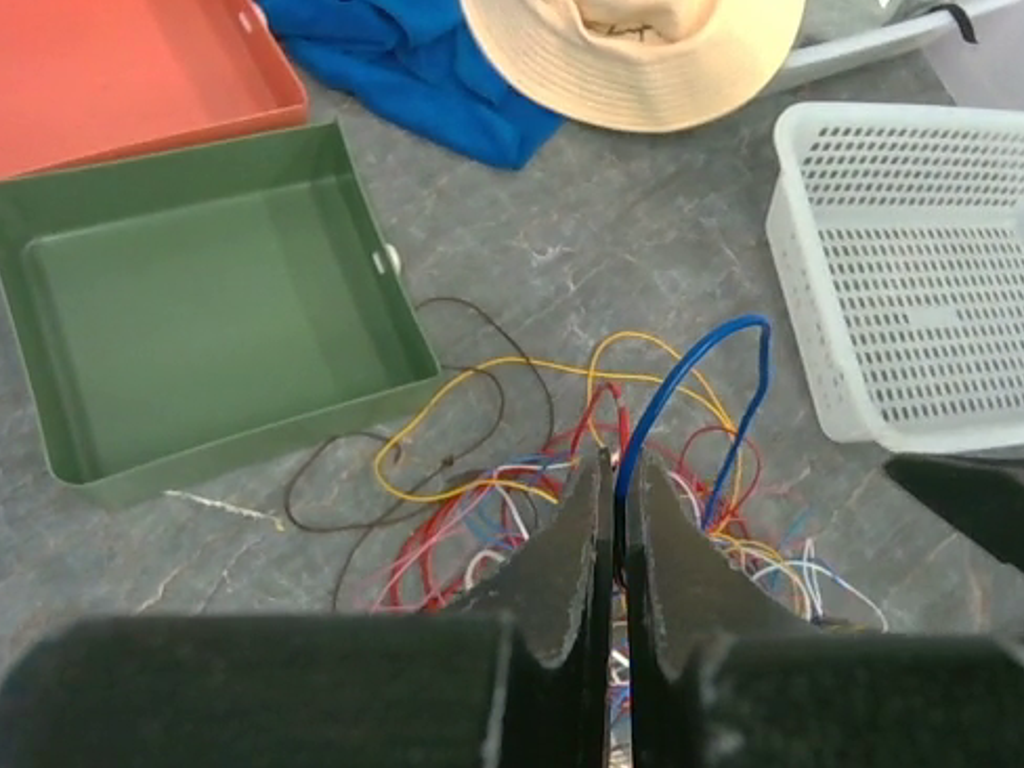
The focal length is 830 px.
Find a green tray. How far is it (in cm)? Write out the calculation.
Location: (212, 317)
Edge pixels: (170, 151), (256, 461)
Apparent size = sqrt((256 - 170)**2 + (461 - 151)**2) = 322 px
Physical size ~ 19.1 cm
Distance from the camera = focal length * physical size / apparent size = 830 * 19.1 / 322 = 49.2 cm
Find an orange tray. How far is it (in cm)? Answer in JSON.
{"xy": [110, 38], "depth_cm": 55.2}
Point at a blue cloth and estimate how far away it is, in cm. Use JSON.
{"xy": [361, 7], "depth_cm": 57.7}
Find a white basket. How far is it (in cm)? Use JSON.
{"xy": [991, 292], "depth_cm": 71.6}
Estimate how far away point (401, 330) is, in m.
0.518
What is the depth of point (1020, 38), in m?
0.782
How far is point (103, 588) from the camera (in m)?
0.438
